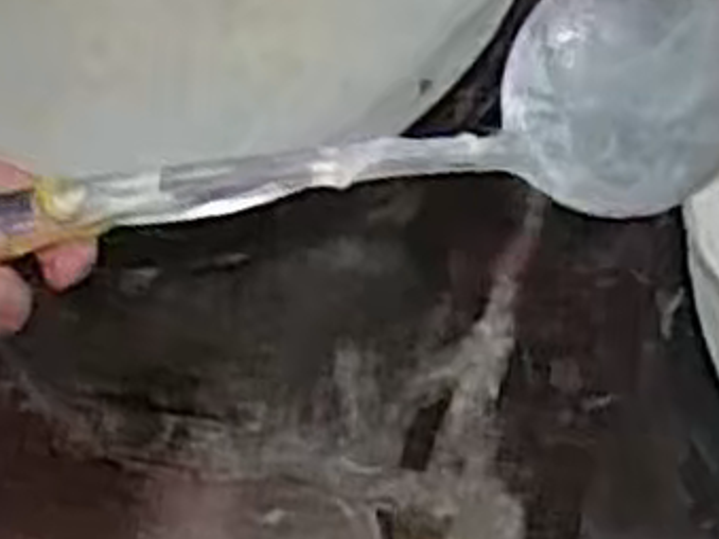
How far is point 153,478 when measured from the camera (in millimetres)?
1480

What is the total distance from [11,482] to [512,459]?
0.480 meters

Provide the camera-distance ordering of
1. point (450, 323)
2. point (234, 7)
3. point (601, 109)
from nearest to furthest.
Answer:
point (601, 109), point (234, 7), point (450, 323)

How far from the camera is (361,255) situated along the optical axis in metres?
0.888

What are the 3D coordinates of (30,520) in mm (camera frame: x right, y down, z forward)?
(-316, 241, 1481)

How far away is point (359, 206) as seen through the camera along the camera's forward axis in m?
0.720

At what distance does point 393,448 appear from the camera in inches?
48.24

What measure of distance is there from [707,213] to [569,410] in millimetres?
824

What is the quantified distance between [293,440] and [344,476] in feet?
0.243

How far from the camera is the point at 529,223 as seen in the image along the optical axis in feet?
3.861

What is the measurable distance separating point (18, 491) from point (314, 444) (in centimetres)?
47.5

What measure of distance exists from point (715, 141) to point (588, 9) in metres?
0.067

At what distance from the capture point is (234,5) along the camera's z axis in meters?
0.728

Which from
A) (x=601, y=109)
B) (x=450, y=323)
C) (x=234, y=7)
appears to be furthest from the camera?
(x=450, y=323)

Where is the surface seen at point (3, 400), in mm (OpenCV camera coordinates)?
(-277, 101, 1200)

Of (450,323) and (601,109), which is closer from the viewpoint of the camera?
(601,109)

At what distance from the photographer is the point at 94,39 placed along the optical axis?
0.750 metres

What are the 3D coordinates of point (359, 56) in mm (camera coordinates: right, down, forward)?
(0, -97, 713)

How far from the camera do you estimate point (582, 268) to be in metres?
1.564

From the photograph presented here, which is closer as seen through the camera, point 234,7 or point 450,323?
point 234,7

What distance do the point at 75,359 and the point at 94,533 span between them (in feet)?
1.922

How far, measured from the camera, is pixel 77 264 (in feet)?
1.551
